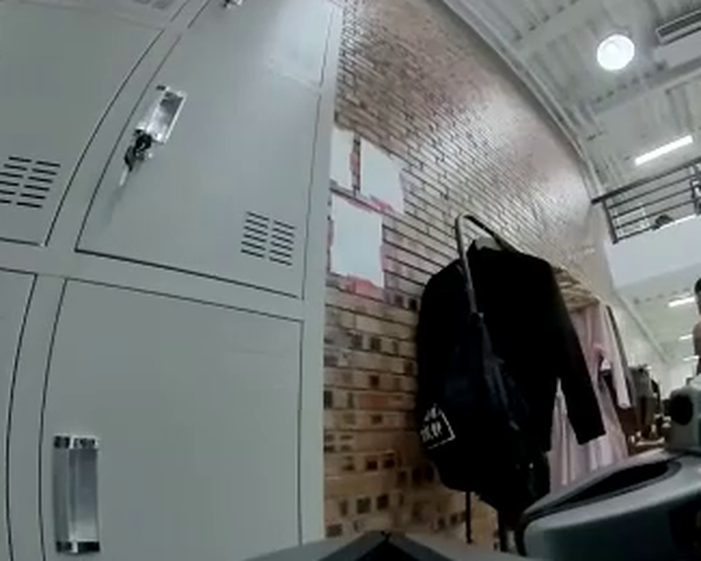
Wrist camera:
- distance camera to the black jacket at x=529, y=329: 92 cm
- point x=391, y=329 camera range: 106 cm
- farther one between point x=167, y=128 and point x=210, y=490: point x=167, y=128
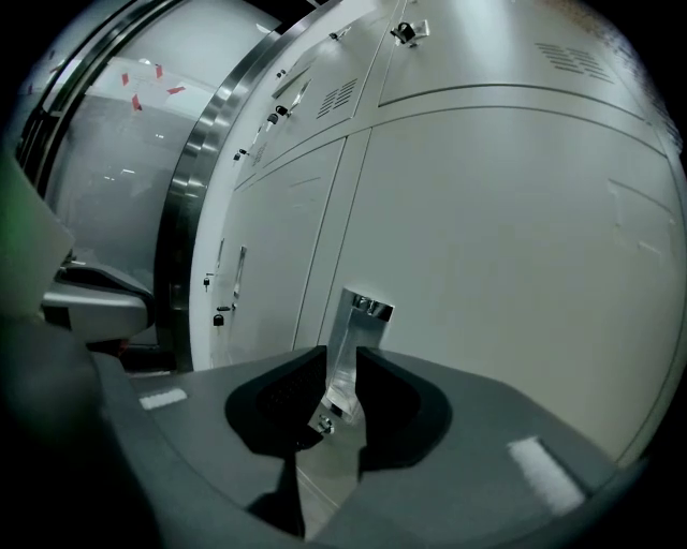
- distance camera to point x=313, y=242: 16 cm
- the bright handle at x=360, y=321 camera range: 11 cm
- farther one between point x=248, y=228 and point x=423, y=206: point x=248, y=228
